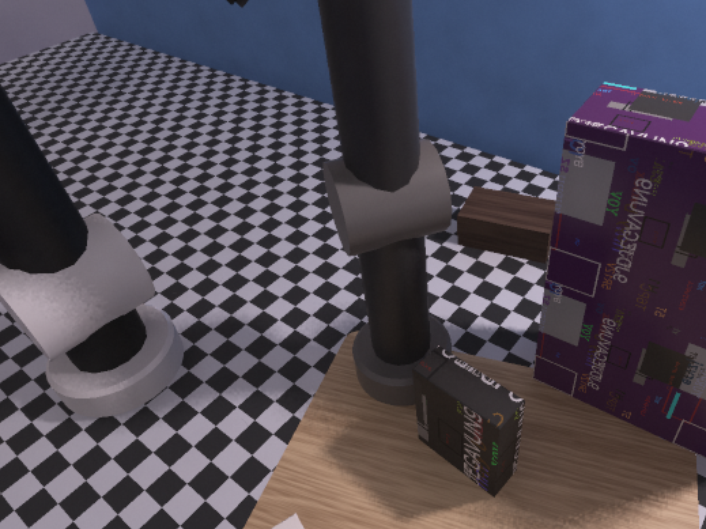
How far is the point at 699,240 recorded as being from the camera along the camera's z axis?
305 millimetres

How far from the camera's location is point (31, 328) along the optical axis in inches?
16.78

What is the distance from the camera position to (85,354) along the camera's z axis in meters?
0.485

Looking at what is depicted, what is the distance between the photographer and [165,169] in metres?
0.823

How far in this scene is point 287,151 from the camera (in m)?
0.821

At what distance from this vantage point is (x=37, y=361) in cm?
57.1

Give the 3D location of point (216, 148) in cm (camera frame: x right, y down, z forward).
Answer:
(-19.5, -16.9, 85.1)

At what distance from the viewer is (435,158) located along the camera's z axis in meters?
0.357

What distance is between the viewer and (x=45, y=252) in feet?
1.408

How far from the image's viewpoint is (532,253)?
0.578m

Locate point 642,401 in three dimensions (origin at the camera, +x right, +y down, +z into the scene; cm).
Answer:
(21.7, 10.3, 40.6)
